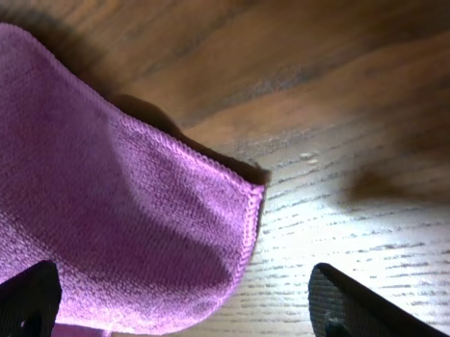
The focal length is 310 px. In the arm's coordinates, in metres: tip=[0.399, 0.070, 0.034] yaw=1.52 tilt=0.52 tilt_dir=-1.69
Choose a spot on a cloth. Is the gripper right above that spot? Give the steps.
Cloth: at (28, 177)
Spot straight below the gripper: (231, 223)
Gap right in the image ~ -0.069 m
Gap up in the image ~ 0.020 m
Image right, in the arm's axes = (cos(yaw), sin(yaw)) = (cos(1.52), sin(1.52)) = (0.051, 0.999)
Image up, in the arm's axes = (-sin(yaw), cos(yaw)) = (-0.999, 0.051)
Move = gap right * image right + gap up * image up = -0.069 * (0.051, 0.999) + 0.020 * (-0.999, 0.051) = (-0.023, -0.068) m
Goal = tip + move = (0.399, 0.070) + (-0.023, -0.068) = (0.376, 0.002) m
Distance to move = sqrt((-0.023)**2 + (-0.068)**2) = 0.072 m
Lined up (within 0.02 m)? 0.072 >= 0.02, so no
